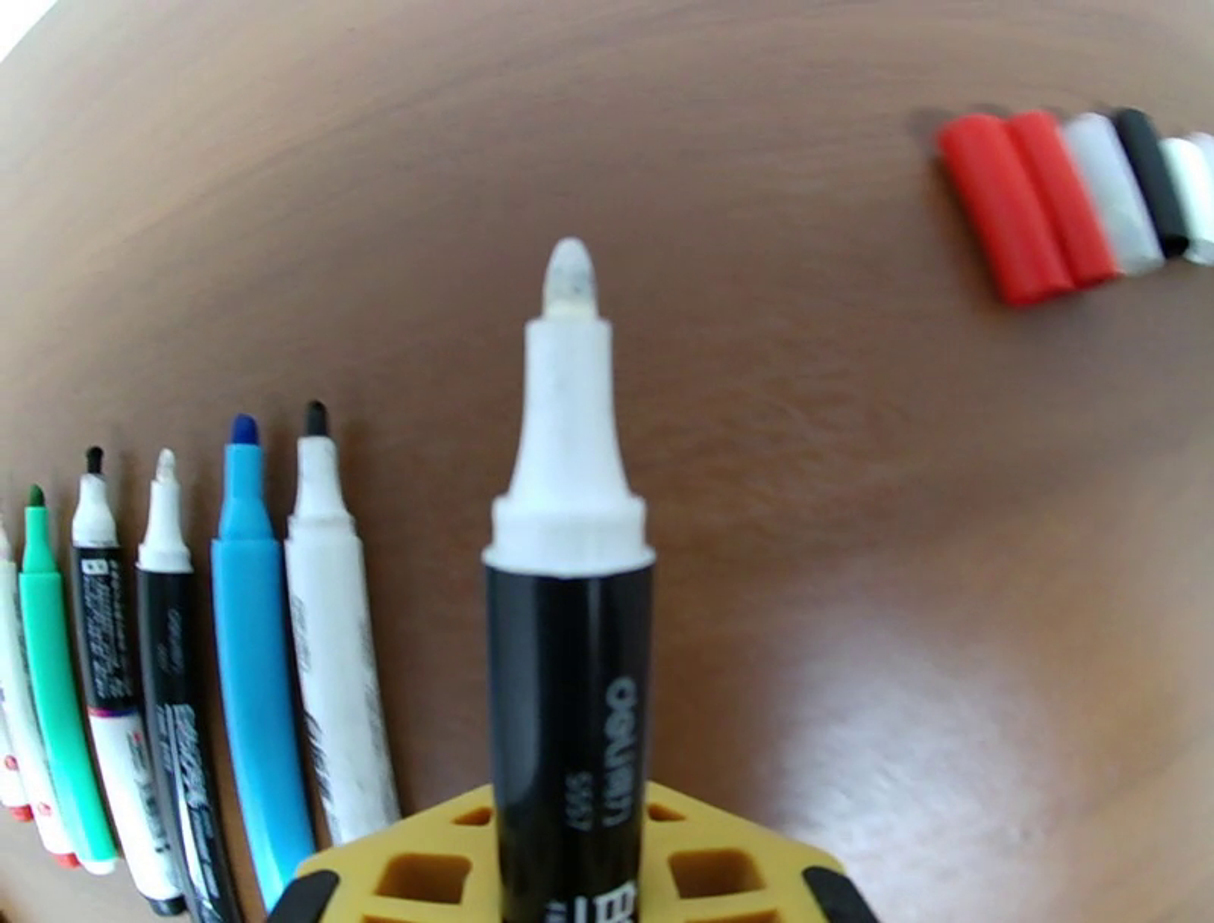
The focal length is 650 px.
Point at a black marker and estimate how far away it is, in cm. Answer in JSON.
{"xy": [571, 559], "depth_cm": 5.0}
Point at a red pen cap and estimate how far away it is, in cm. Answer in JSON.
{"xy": [979, 155], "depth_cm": 9.0}
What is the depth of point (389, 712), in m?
0.118
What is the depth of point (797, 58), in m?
0.110
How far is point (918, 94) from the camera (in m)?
0.105
